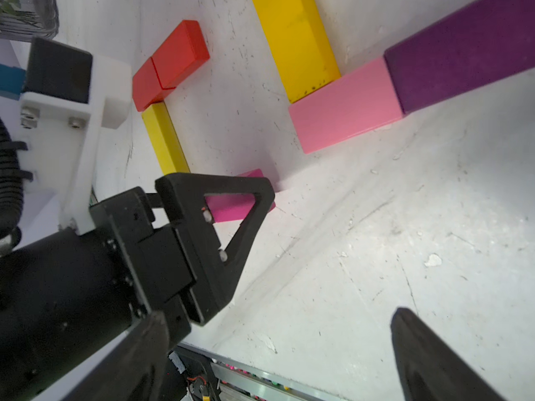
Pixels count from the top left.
Horizontal and vertical move so the jaws point at the purple block located at (490, 36)?
A: 7.6 centimetres to the left, then 8.1 centimetres down
B: 7.6 centimetres to the left, then 8.1 centimetres up
C: 7.6 centimetres to the right, then 8.1 centimetres down
D: 7.6 centimetres to the right, then 8.1 centimetres up
D
Going 10 centimetres along the direction the fingers point: short of the purple block located at (490, 36) still?
A: Yes
B: No
B
